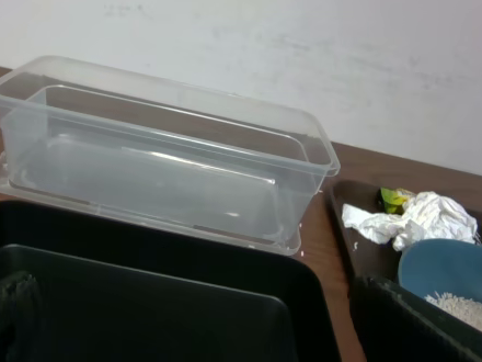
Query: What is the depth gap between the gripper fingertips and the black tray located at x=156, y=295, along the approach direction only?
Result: Close to 13.6 centimetres.
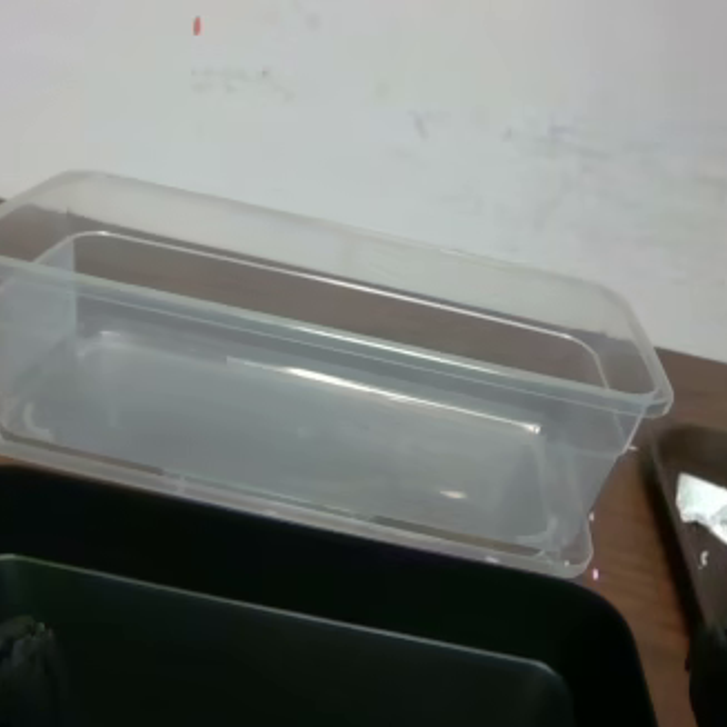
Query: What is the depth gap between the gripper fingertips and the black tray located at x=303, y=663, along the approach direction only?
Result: Close to 13.6 centimetres.
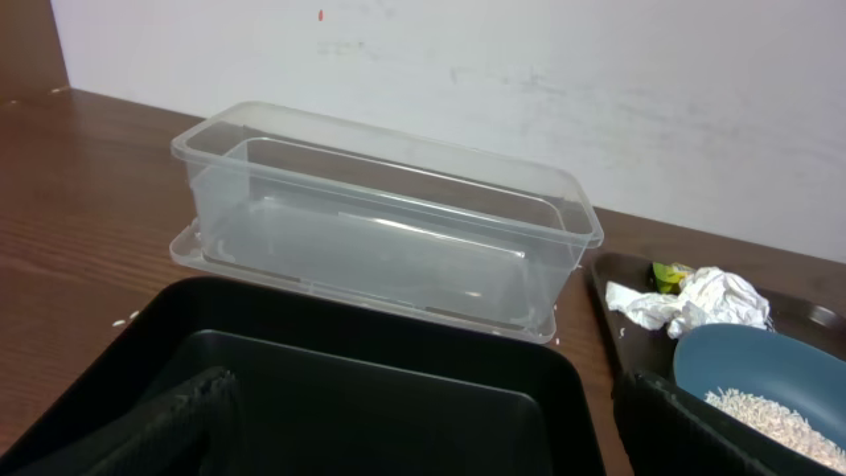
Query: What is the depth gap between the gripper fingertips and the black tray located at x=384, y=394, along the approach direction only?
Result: Close to 13.6 centimetres.
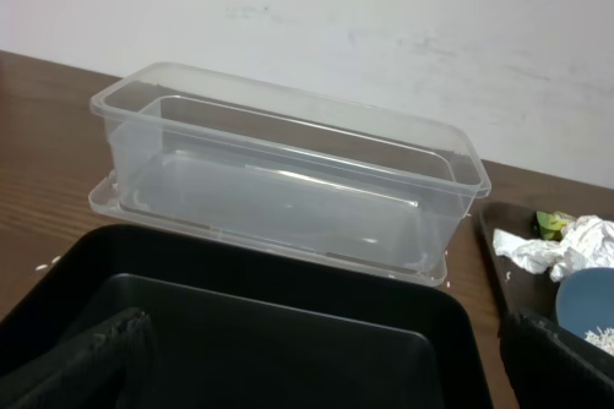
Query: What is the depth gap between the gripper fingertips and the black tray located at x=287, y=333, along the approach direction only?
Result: Close to 13.6 centimetres.
